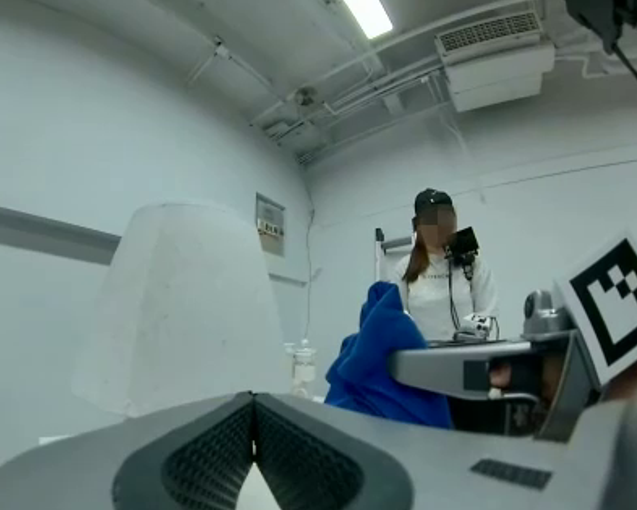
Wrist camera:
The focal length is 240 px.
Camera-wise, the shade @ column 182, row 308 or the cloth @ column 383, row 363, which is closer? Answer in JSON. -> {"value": "shade"}
